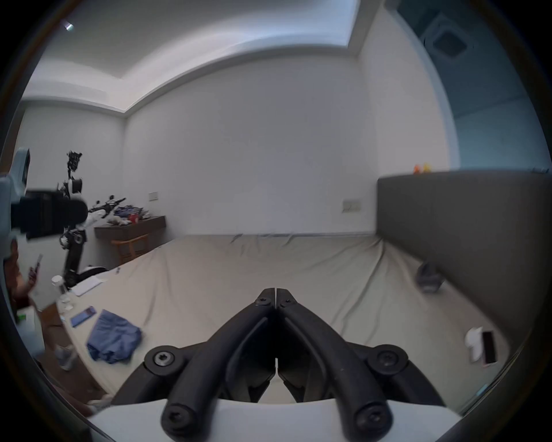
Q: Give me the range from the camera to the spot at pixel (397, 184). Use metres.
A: 0.91 m
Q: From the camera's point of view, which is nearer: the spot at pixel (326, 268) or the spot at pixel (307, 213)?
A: The spot at pixel (326, 268)
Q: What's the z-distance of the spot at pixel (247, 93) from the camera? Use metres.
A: 1.27 m
